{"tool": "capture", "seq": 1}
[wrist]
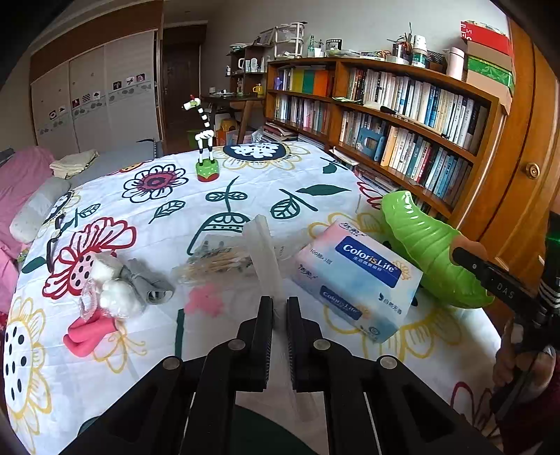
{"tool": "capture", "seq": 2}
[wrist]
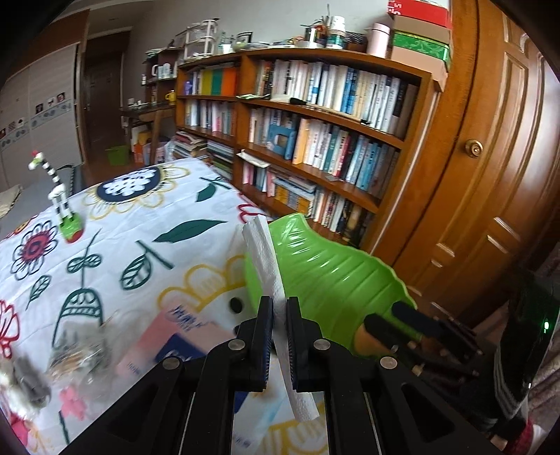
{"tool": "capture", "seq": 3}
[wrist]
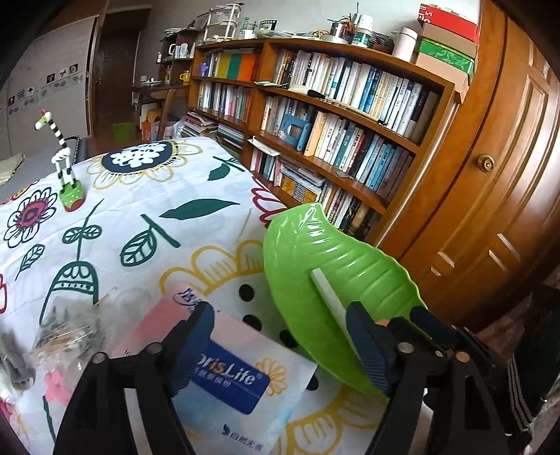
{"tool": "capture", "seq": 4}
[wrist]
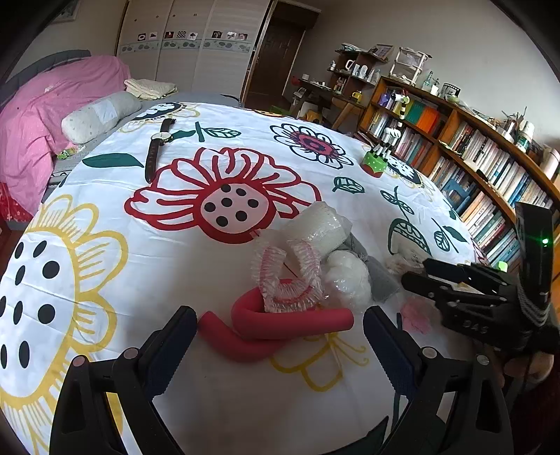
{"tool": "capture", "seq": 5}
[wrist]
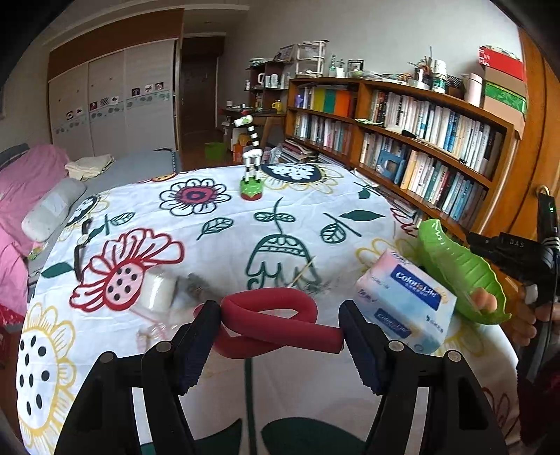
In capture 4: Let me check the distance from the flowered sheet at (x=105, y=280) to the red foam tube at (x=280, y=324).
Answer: About 0.126 m.
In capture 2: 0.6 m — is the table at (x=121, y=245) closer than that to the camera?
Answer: Yes.
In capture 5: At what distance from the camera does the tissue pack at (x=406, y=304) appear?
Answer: About 0.193 m.
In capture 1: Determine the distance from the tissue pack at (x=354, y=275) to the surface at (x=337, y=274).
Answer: About 0.016 m.
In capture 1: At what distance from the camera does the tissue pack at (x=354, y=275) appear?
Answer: About 0.191 m.
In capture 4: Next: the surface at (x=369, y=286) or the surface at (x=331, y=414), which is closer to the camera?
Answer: The surface at (x=331, y=414).
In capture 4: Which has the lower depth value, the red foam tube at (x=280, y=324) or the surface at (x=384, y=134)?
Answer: The red foam tube at (x=280, y=324).
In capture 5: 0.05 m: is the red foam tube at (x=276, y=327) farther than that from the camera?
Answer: Yes.
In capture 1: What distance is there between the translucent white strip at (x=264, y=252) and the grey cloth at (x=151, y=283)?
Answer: About 0.140 m.
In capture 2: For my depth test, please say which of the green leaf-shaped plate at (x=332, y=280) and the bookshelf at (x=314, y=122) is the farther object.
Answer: The bookshelf.
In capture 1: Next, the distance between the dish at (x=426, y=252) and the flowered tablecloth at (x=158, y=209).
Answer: About 0.445 m.
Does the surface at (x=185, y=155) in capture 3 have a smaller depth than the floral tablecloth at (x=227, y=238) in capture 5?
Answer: No.
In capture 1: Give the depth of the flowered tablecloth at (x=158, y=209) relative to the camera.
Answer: About 0.310 m.
